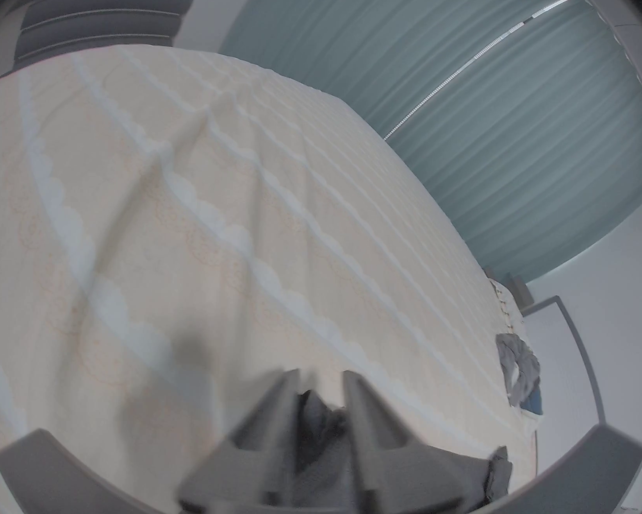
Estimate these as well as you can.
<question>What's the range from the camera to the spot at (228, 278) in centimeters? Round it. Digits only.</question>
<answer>11</answer>
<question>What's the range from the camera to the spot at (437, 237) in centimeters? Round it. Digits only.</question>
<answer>53</answer>
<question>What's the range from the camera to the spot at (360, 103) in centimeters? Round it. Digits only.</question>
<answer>119</answer>
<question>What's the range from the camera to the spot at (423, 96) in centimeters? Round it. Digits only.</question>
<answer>102</answer>
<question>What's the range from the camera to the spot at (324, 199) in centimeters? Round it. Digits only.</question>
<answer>22</answer>
